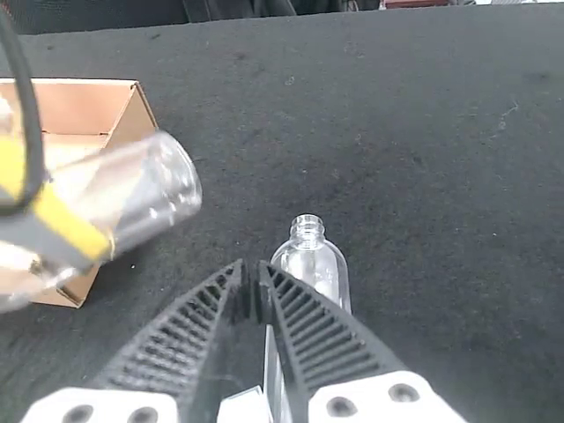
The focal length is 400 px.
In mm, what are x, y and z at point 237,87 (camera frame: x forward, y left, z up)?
(345, 34, 103)

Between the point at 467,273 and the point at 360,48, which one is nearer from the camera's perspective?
the point at 467,273

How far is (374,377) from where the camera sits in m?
0.082

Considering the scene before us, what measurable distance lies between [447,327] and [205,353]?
16.2 centimetres

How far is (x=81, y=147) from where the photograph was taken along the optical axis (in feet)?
1.044

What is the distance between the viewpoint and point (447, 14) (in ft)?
1.200

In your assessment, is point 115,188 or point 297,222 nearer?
point 115,188

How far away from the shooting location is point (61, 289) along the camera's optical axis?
22.9cm

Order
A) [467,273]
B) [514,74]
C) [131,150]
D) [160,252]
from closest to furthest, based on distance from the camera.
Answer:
1. [131,150]
2. [467,273]
3. [160,252]
4. [514,74]

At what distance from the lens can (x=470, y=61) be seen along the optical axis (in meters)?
0.326

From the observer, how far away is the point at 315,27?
14.93 inches

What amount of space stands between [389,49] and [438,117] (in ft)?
0.293

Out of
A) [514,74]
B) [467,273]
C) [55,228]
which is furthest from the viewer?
[514,74]

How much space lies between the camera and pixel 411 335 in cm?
21.1

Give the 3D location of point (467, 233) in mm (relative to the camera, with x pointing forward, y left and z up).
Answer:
(240, -114, -16)

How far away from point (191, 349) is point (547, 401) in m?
0.182

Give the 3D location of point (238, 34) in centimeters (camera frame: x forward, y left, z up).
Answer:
(38.8, 3.7, 16.7)

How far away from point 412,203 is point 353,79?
0.424 ft

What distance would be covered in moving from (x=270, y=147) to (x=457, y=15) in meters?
0.220

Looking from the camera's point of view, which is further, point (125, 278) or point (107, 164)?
point (125, 278)

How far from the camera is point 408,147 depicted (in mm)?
284

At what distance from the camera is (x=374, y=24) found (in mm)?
371

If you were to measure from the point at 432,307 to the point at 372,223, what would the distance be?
0.202 ft
